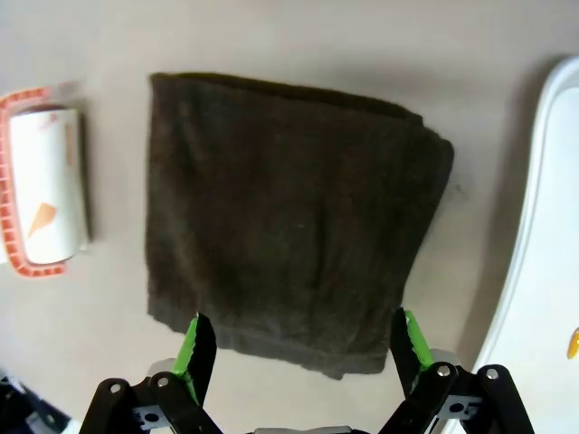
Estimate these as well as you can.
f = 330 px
From the camera, how far is the cloth at x=289, y=218? Answer: Looking through the camera, the cloth at x=289, y=218 is about 6.9 in away.
Relative to the camera, is the point at x=331, y=46 farther off than the point at x=70, y=18? (yes/no) Answer: no
What's the depth to the point at x=17, y=95? Answer: From the lens, the point at x=17, y=95 is about 6.2 in away.
farther from camera: the point at x=119, y=276 than the point at x=261, y=293? (yes/no) Answer: yes
How far does the point at x=267, y=182 lie from the point of view of this shot? Answer: From the lens, the point at x=267, y=182 is about 6.8 in away.
